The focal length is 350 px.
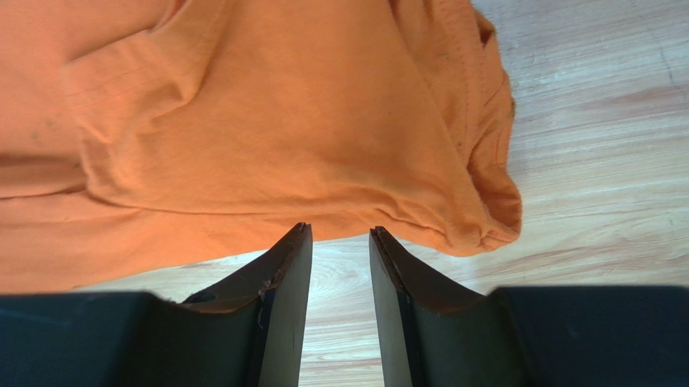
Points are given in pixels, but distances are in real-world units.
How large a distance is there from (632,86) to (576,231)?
8.5 cm

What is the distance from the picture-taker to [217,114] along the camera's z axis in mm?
175

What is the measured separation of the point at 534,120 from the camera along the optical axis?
167mm

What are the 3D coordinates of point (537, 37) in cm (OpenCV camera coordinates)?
(8.4, -6.6, 14.7)

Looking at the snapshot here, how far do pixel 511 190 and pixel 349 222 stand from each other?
86 mm

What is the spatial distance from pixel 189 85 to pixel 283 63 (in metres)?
0.05

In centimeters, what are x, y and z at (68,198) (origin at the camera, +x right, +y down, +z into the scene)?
(-16.0, 0.3, 20.3)

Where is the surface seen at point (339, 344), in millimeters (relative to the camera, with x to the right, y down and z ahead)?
(0, 126, 286)

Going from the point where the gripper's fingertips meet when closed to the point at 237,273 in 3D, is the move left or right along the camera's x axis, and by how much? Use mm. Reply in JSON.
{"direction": "left", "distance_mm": 27}

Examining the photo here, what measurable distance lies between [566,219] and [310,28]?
0.17 m

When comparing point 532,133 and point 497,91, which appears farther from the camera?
point 532,133

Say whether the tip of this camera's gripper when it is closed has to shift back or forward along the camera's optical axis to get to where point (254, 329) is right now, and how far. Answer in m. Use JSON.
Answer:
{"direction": "back", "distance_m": 0.093}

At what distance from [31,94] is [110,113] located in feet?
0.17

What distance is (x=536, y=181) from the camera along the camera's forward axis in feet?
0.61

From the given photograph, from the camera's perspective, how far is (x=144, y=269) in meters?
0.24

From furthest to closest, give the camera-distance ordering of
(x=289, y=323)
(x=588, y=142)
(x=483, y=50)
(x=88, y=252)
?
(x=88, y=252) > (x=588, y=142) > (x=483, y=50) > (x=289, y=323)

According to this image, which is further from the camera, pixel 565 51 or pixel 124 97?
pixel 124 97

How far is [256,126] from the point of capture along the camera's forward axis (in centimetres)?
17.7

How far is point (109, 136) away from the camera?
7.11 inches

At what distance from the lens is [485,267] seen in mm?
223

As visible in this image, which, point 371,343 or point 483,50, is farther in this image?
point 371,343

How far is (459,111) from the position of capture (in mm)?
153

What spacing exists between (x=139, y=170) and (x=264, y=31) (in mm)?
100

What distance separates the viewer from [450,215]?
0.17 meters

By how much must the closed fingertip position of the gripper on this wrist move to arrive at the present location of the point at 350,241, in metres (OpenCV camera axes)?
(0.007, 0.014, 0.072)

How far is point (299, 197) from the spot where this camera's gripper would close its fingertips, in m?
0.05

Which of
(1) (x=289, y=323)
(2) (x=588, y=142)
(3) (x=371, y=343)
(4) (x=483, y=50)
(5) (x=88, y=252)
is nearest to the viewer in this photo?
(1) (x=289, y=323)
